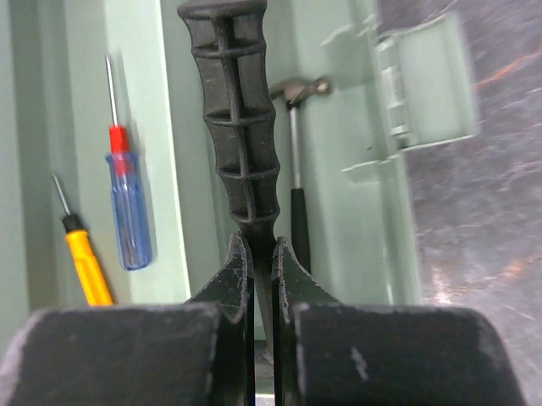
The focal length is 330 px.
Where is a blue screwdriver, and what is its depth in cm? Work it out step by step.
Location: (128, 216)
Endpoints: (107, 53), (138, 269)
Size in the image = sqrt((138 - 107)**2 + (269 - 53)**2) = 218 px
True size ~ 19.4 cm
Depth = focal length * true size / size in the image = 330 * 19.4 / 218 = 29.4 cm
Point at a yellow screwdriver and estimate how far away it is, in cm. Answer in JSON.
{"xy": [86, 266], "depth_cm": 28.0}
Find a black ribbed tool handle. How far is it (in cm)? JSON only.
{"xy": [235, 110], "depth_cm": 10.1}
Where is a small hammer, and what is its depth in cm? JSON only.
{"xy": [299, 220], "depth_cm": 34.6}
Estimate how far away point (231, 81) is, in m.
0.10
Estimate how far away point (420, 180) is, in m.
0.32
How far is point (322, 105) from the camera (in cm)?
35.7
